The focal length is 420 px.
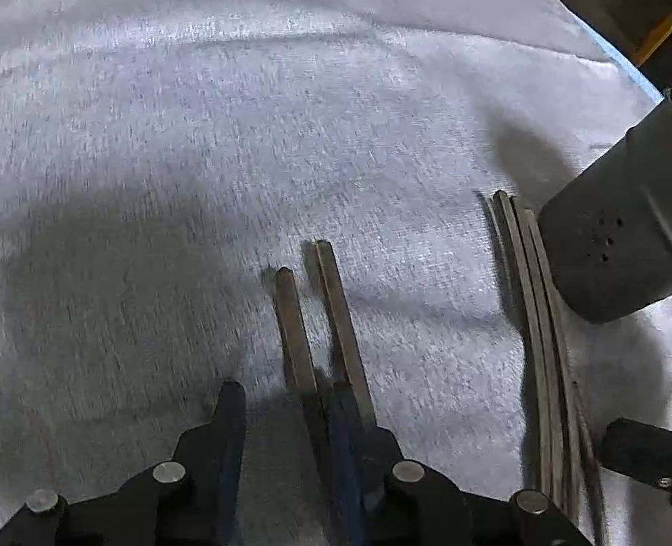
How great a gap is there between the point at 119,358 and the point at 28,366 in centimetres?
3.3

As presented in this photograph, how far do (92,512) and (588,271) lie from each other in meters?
0.207

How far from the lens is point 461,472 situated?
0.138 meters

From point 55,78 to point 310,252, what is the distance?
0.151 metres

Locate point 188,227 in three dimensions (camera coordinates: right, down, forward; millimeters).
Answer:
(-53, -17, 142)

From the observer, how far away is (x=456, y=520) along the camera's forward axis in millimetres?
65

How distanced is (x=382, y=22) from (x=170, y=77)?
5.83 inches

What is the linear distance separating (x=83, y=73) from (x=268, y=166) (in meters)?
0.107

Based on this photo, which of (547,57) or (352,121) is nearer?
(352,121)

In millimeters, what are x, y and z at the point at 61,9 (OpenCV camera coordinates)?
(-156, -163, 170)

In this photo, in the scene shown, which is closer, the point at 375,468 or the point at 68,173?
the point at 375,468

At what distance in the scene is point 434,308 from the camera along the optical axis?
0.527 feet

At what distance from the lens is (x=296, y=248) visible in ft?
0.500

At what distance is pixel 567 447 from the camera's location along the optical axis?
0.151m

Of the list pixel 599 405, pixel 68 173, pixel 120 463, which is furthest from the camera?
pixel 599 405

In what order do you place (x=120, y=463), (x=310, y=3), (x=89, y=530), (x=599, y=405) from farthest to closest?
(x=310, y=3) > (x=599, y=405) > (x=120, y=463) > (x=89, y=530)

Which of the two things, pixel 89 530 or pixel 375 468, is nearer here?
pixel 89 530

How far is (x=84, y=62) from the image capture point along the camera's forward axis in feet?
0.521

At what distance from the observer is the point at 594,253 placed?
0.549 ft

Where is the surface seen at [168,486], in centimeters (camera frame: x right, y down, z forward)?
(-3.2, 4.2, 6.9)

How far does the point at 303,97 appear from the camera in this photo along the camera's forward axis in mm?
186

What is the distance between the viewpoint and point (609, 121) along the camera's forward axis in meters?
0.303

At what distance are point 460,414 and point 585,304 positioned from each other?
92 mm
